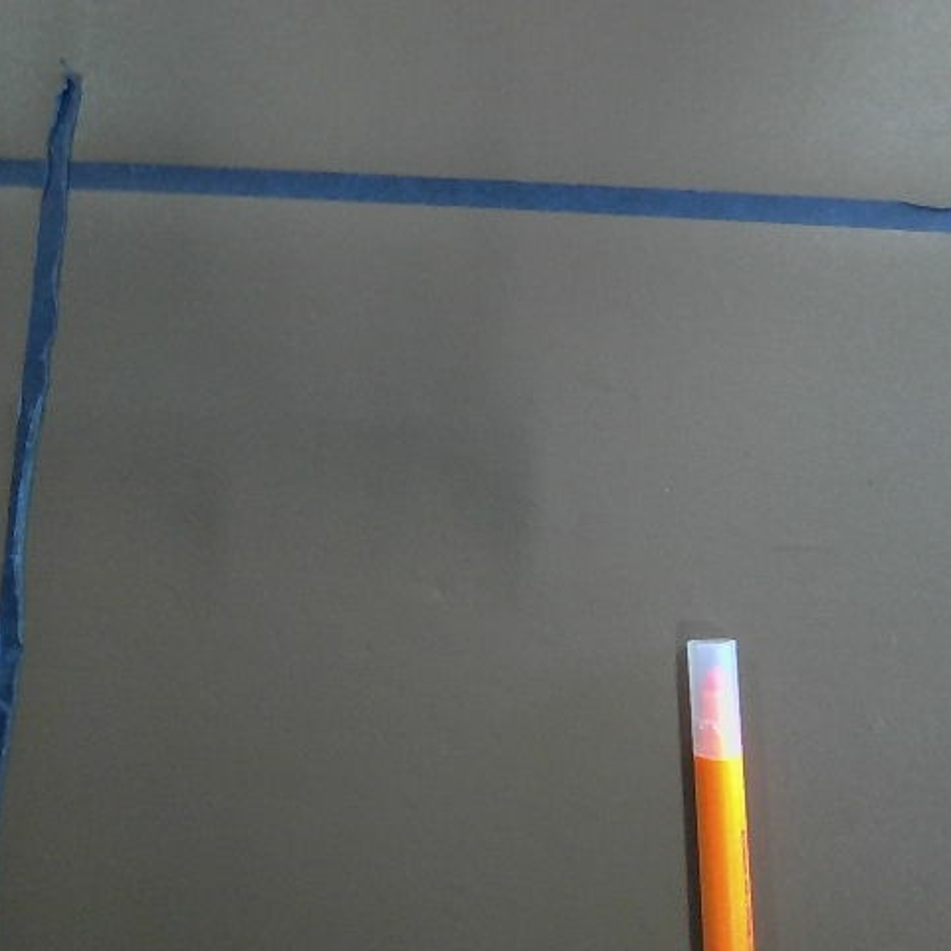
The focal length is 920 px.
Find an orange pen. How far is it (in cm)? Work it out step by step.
Position in the image: (710, 658)
Endpoints: (697, 796), (744, 794)
Apparent span = sqrt((744 - 697)^2 + (796 - 794)^2) = 47 px
Actual span ≈ 1.5 cm
Distance = focal length * actual span / apparent span = 920 * 1.5 / 47 = 29.4 cm
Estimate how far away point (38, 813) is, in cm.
29.8
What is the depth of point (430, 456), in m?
0.307
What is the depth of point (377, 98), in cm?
31.7
